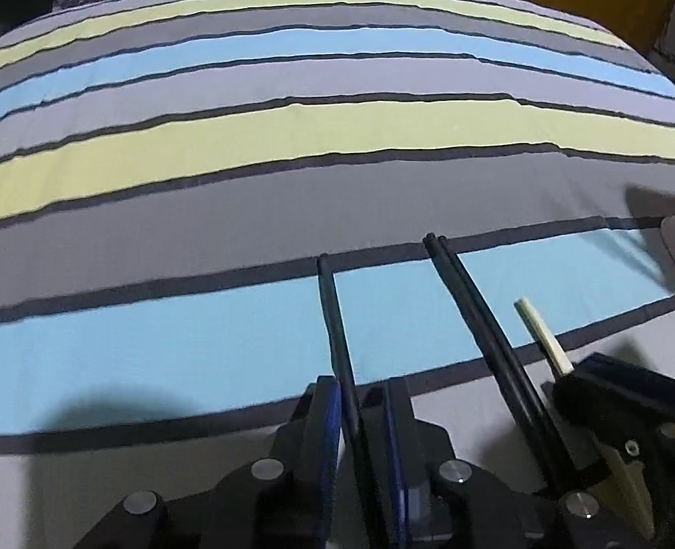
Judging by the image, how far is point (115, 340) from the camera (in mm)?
132

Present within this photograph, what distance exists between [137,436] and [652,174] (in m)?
0.328

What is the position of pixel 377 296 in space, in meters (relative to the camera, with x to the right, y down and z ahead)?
(0.014, 0.008, 0.152)

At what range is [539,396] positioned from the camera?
13.3cm

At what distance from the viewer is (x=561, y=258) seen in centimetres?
17.0

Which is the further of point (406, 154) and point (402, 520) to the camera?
point (406, 154)

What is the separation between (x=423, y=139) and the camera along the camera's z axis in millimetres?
206

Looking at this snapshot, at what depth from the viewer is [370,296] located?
15.1cm

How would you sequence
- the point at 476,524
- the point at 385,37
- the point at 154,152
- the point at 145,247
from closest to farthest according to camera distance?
the point at 476,524 → the point at 145,247 → the point at 154,152 → the point at 385,37

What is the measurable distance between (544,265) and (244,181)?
137 mm

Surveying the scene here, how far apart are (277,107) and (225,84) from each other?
0.042m

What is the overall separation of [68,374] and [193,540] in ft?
0.305

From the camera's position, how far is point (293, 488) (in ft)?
0.246

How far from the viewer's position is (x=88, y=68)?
0.232m

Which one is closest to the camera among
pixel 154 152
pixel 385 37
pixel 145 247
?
pixel 145 247

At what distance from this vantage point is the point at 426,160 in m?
0.196

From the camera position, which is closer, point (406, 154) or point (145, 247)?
point (145, 247)

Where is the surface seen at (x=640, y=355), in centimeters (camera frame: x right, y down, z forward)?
(13.3, 3.6, 14.5)

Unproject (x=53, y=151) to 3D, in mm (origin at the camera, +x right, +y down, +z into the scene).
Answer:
(-157, -67, 182)

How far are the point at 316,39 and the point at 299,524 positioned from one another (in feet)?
0.947

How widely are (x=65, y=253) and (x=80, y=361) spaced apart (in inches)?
2.02

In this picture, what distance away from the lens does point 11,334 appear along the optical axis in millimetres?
127

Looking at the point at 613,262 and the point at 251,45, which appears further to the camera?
the point at 251,45
